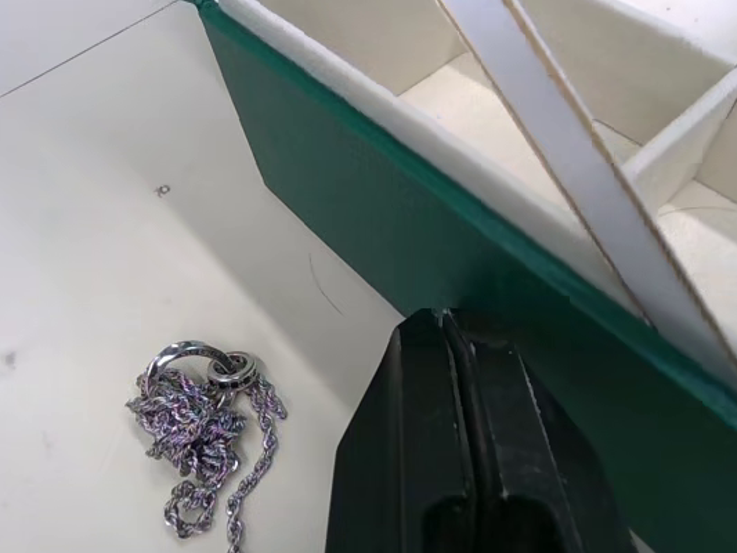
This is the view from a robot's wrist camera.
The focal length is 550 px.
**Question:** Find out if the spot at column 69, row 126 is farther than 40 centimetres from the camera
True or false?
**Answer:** False

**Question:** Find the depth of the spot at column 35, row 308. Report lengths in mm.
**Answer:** Approximately 149 millimetres

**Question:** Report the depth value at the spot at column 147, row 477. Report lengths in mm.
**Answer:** Approximately 123 millimetres

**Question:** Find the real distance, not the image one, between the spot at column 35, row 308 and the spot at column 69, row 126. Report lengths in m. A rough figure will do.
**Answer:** Approximately 0.07 metres

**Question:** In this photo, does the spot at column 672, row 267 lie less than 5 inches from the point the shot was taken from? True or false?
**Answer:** True

